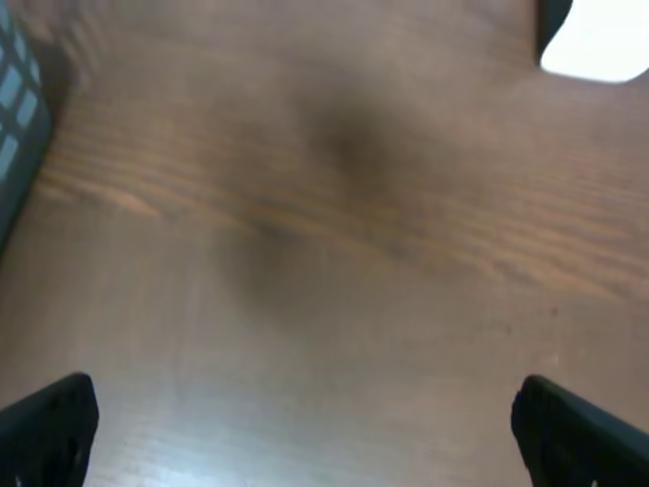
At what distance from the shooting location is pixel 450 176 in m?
0.342

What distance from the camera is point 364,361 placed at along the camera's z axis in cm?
29.7

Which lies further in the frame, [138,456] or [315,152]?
[315,152]

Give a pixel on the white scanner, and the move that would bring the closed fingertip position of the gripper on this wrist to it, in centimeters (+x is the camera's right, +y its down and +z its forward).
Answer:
[617,34], offset (21.6, -18.4, 22.9)

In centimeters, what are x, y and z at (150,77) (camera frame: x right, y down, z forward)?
(-13.3, -12.6, 32.7)

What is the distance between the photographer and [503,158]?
0.353 meters

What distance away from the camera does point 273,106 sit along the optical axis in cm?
33.6

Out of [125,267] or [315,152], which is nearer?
[125,267]

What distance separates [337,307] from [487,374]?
0.371 feet

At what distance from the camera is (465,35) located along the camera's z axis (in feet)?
1.245

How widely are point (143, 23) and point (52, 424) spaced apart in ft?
1.129

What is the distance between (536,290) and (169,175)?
27.9cm

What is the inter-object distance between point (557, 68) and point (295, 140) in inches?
9.05

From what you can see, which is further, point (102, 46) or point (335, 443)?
point (102, 46)

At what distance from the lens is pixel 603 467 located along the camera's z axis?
7.2 centimetres

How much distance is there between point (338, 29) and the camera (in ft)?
1.191

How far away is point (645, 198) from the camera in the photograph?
0.363 m

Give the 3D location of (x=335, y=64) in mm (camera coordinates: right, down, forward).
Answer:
(9, -144, 354)
